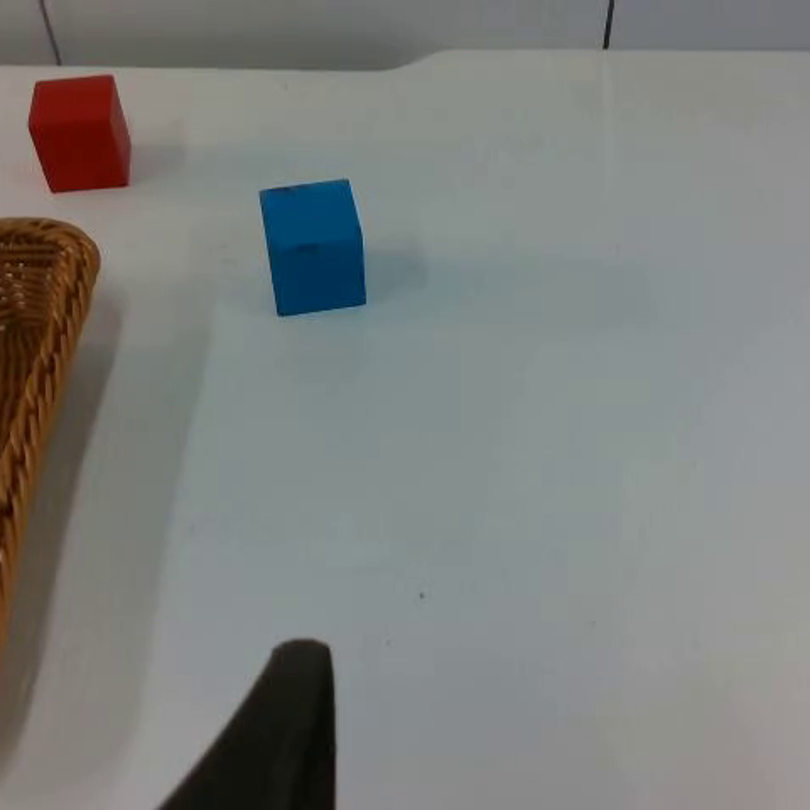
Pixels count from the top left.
the blue cube seen at (313, 247) broader than 31 mm
(yes/no) Yes.
Judging by the image, how wide do you think the red cube seen at (78, 134) is? A rough figure will do. 57 mm.
What distance is there between the blue cube seen at (313, 247) and the red cube seen at (78, 134)? A rough figure will do. 189 mm.
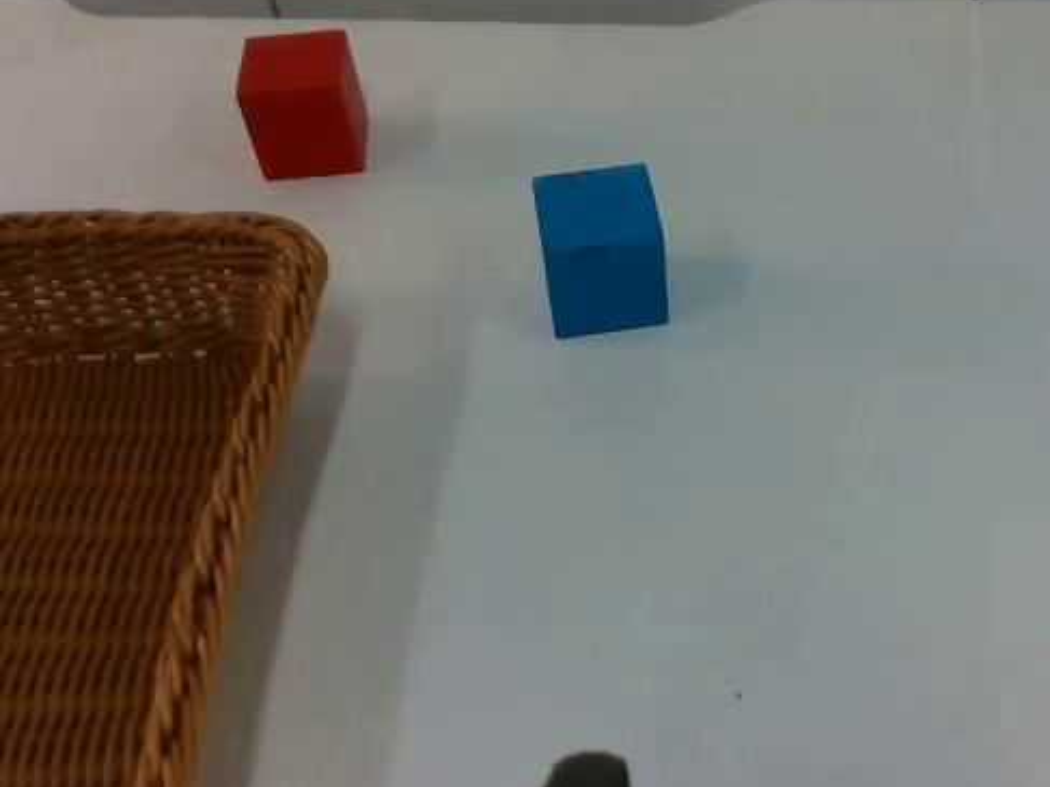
What distance is there between the red cube seen at (298, 102) and the blue cube seen at (600, 249)? A rough figure will do. 189 mm.
